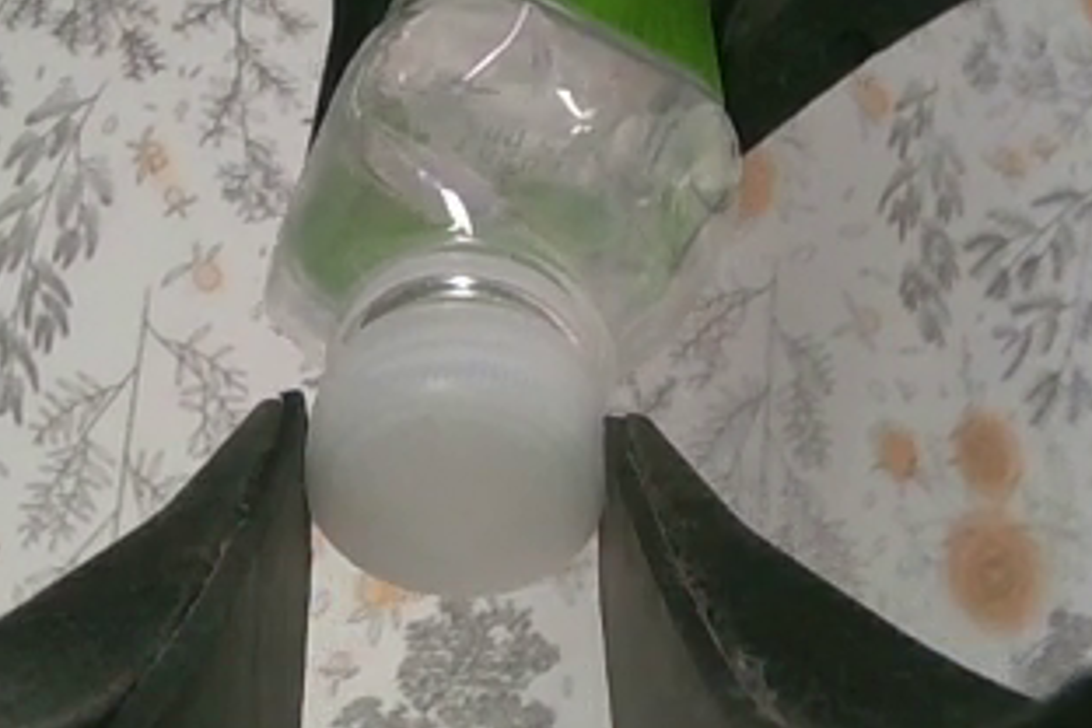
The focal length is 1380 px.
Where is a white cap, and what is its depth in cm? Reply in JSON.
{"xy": [460, 411], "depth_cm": 14.1}
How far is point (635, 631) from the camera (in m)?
0.118
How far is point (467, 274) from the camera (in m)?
0.156
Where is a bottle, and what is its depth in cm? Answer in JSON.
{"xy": [516, 187], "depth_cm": 17.7}
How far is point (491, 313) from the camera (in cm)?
14.8
